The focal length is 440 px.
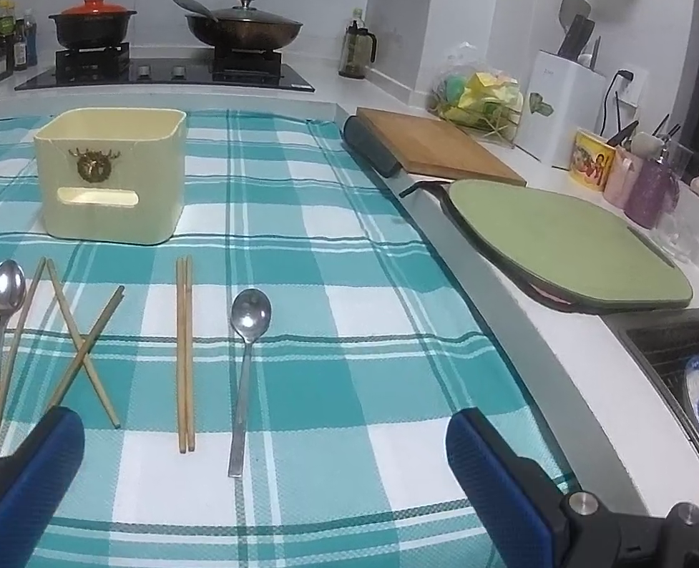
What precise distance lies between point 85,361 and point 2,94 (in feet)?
2.969

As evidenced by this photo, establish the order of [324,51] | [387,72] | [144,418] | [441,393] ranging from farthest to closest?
[324,51], [387,72], [441,393], [144,418]

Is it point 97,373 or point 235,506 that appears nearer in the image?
point 235,506

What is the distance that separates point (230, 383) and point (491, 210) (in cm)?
37.4

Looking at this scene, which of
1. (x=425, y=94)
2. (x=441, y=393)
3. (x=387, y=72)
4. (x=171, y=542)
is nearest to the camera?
(x=171, y=542)

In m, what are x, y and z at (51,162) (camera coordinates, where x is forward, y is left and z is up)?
(0.369, 0.306, 0.130)

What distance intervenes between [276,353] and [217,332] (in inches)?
2.18

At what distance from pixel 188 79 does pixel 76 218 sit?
662 mm

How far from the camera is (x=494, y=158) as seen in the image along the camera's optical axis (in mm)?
730

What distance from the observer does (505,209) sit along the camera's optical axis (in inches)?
21.21

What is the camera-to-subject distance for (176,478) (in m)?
0.246

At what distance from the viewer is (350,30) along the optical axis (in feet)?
4.108

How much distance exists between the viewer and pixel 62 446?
0.278ft

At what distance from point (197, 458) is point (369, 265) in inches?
11.95

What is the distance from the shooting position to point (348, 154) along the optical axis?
0.832 metres

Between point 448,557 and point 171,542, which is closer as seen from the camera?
point 171,542

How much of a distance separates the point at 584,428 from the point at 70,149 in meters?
0.532

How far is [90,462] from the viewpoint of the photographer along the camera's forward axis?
23.4 centimetres

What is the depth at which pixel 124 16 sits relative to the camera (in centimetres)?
89.6

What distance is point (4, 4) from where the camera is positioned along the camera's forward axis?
82.9cm

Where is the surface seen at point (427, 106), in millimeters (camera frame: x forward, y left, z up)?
(1075, -218, 455)

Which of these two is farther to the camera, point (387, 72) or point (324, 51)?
point (324, 51)

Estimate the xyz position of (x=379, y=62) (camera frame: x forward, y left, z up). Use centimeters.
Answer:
(125.0, -11.8, 68.3)
